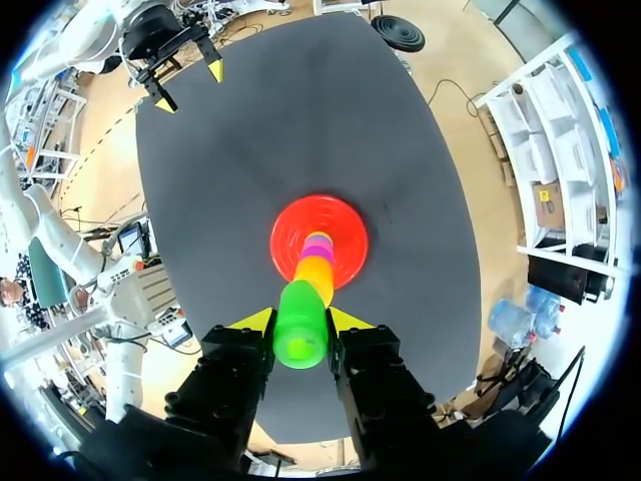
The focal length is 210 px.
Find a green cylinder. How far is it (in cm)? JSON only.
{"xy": [301, 336], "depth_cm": 9.3}
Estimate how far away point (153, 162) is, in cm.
39.4
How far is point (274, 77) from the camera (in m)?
0.357
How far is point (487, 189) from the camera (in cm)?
104.2
